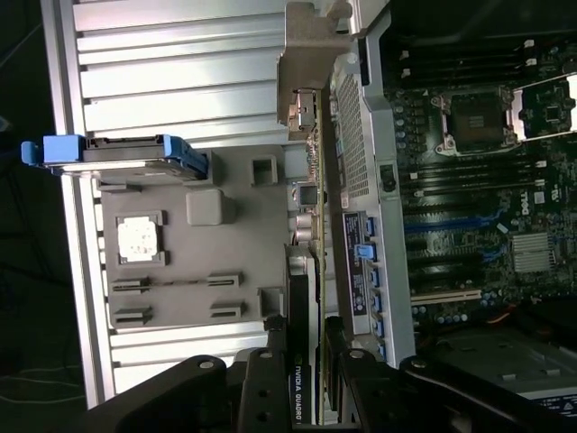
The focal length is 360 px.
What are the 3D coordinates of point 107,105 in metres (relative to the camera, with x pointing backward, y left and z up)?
(-0.425, 0.217, 0.140)

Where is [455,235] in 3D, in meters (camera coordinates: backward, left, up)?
(-0.413, -0.196, -0.017)

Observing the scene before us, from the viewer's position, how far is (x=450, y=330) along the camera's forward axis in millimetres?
402

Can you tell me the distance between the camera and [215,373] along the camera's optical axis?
0.316 feet

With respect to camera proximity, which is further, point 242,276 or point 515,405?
point 242,276

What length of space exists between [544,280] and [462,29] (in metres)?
0.305

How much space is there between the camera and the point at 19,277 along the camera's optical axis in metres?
1.236

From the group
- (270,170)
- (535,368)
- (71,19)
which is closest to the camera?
(535,368)

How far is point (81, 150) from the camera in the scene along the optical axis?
271 millimetres

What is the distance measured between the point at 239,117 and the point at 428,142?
22.5cm

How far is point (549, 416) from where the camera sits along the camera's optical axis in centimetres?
7.6

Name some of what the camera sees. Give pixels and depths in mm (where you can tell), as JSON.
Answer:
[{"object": "grey tray", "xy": [235, 262], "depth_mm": 425}, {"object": "gpu", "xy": [304, 289], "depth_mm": 141}, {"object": "CPU socket", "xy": [478, 112], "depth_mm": 410}, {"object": "silver bracket", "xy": [311, 54]}]

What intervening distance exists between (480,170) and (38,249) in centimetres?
137.7

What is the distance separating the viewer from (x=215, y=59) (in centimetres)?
42.5

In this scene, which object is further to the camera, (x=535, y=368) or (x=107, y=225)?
(x=107, y=225)

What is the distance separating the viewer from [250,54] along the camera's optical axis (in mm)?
425

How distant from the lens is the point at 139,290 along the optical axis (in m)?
0.396

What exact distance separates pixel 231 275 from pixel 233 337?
0.088 meters
